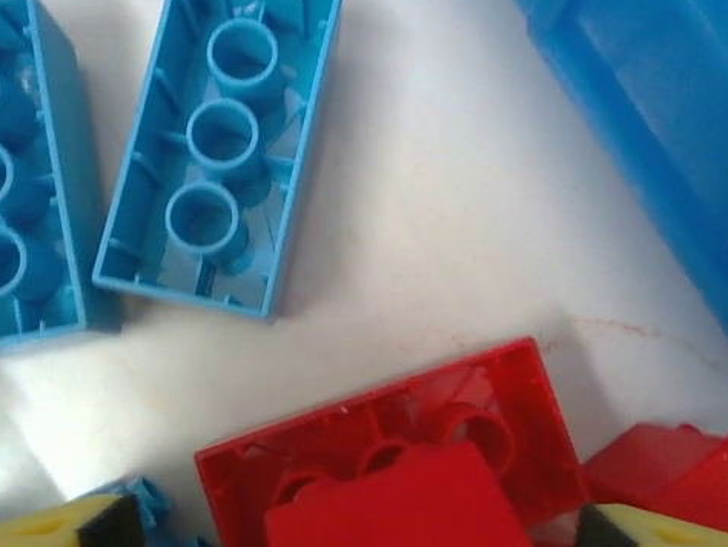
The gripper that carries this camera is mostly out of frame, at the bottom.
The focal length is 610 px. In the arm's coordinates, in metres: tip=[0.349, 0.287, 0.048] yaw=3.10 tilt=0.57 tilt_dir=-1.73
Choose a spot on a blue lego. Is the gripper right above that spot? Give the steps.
Blue lego: pixel (205, 209)
Going straight down, the gripper lands at: (358, 529)
Offset right in the image ≈ -0.029 m
Offset up in the image ≈ 0.055 m
Image right, in the arm's axes = (cos(yaw), sin(yaw)) = (cos(3.10), sin(3.10)) = (-0.999, 0.042)
Image up, in the arm's axes = (-sin(yaw), cos(yaw)) = (-0.042, -0.999)
Move = offset right * image right + offset up * image up = -0.029 * (-0.999, 0.042) + 0.055 * (-0.042, -0.999) = (0.027, -0.056) m
New position = tip + move = (0.349, 0.287) + (0.027, -0.056) = (0.376, 0.231) m
Length of the move = sqrt(0.027^2 + (-0.056)^2) = 0.062 m
Lined up (within 0.02 m)? 0.062 >= 0.02, so no
